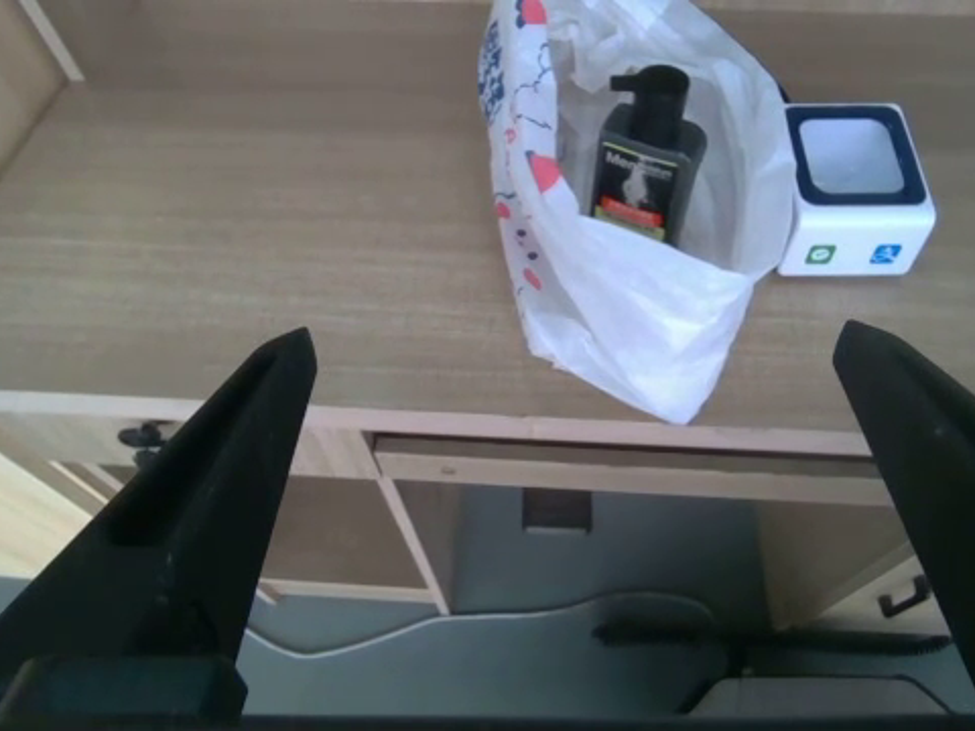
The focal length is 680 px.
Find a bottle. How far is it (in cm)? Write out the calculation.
Location: (653, 143)
Edge pixels: (599, 141), (699, 160)
Span in pixels = √((699 - 599)² + (160 - 141)²) = 102 px
True span ≈ 5.9 cm
Distance from the camera = focal length · true span / span in pixels = 680 · 5.9 / 102 = 39.3 cm
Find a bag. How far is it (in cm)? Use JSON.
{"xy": [634, 303], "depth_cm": 33.1}
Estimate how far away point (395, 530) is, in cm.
94.2
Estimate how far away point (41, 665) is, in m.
0.065
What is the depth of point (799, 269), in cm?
45.1
